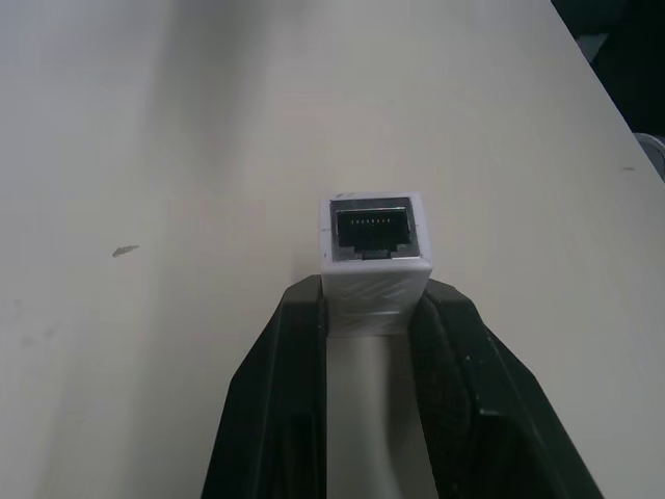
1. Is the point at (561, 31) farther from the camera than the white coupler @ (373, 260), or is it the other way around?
the point at (561, 31)
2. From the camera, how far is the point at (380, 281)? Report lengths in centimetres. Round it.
8 centimetres
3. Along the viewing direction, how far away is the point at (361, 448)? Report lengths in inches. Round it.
3 inches
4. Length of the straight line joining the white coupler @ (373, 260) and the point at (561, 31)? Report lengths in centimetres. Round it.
18 centimetres
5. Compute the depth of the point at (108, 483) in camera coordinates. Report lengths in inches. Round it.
3 inches
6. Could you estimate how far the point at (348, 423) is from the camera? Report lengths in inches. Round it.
3 inches
